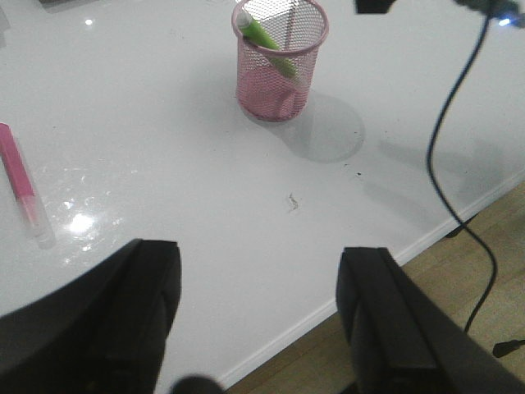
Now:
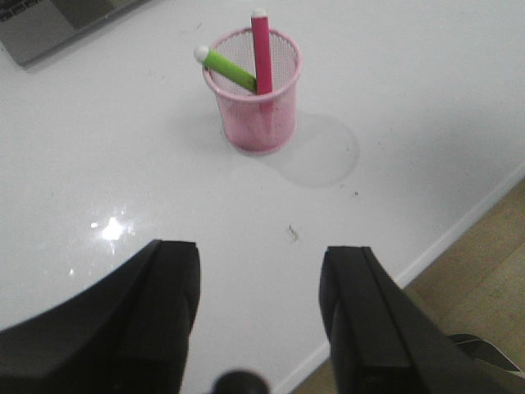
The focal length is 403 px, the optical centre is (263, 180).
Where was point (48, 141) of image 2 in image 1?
[56, 77]
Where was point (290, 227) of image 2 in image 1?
[291, 196]
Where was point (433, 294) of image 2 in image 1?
hidden
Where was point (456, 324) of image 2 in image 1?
hidden
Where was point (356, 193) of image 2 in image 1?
[359, 173]
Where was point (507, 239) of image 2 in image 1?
[478, 277]
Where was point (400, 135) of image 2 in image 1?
[407, 127]
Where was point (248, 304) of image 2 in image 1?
[239, 260]
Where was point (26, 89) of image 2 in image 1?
[41, 26]
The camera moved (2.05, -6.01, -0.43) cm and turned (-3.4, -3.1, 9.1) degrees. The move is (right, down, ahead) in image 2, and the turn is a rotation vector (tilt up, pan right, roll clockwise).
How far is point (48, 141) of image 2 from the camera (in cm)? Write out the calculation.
Match in image 1: (56, 77)
Lens distortion: small
Corrected for the turn = (56, 77) rotated by (3.4, 3.1, -9.1) degrees = (65, 87)
Shift in y = 87 - 141 = -54 px
Pixels from centre = 87 - 180 = -93 px
Depth = (focal length * move down - pixels from centre * move ahead) / shift = (403 * (-6.01) - (-93) * (-0.43)) / (-54) = (-2422.03 - 39.99) / (-54) = -2462.02 / (-54) = 45.6 cm
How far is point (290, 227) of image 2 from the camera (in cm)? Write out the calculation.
Match in image 1: (291, 196)
Lens distortion: small
Corrected for the turn = (291, 196) rotated by (3.4, 3.1, -9.1) degrees = (313, 166)
Shift in y = 166 - 227 = -61 px
Pixels from centre = 166 - 180 = -14 px
Depth = (focal length * move down - pixels from centre * move ahead) / shift = (403 * (-6.01) - (-14) * (-0.43)) / (-61) = (-2422.03 - 6.02) / (-61) = -2428.05 / (-61) = 39.8 cm
